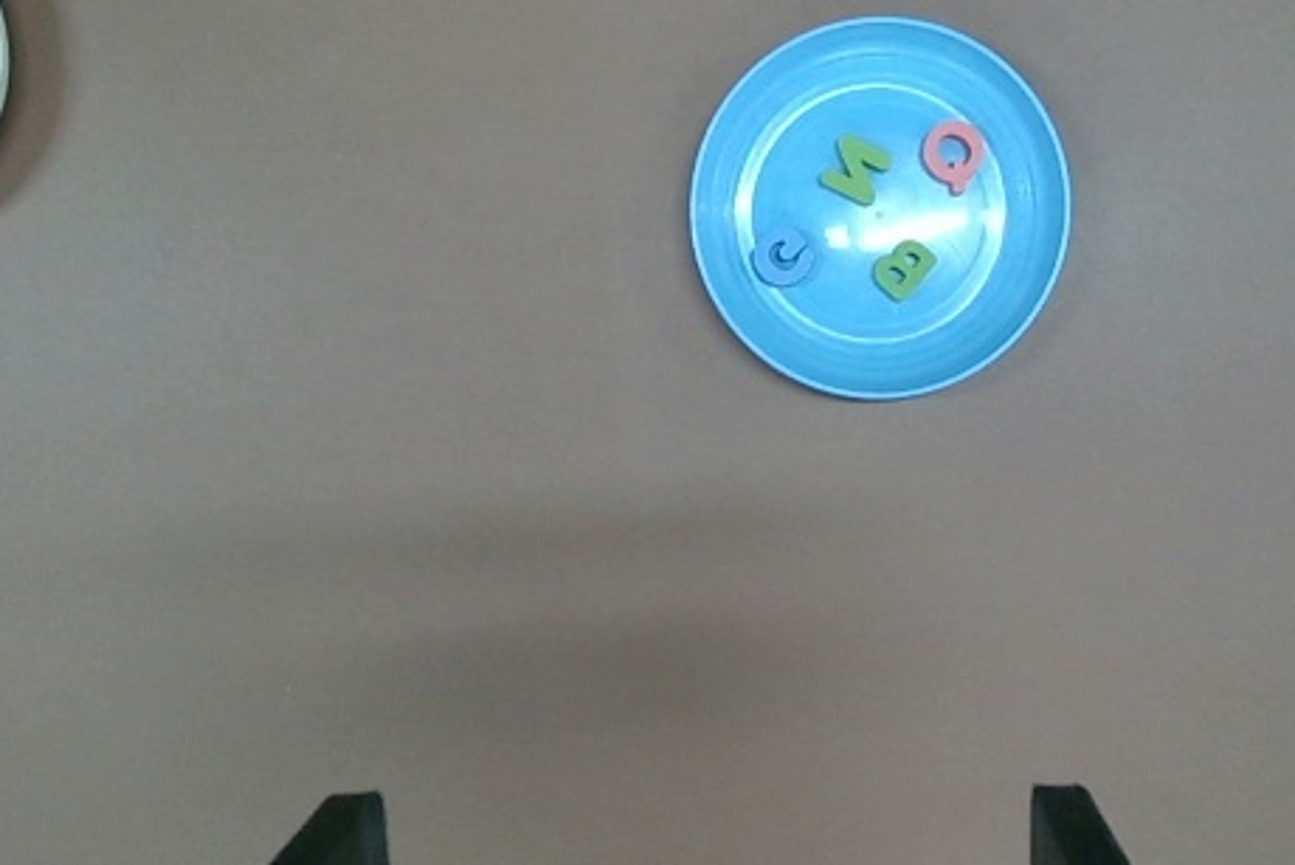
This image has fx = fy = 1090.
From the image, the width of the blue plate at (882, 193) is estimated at 20.0 centimeters.
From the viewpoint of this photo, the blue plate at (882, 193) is 58.6 centimeters away.
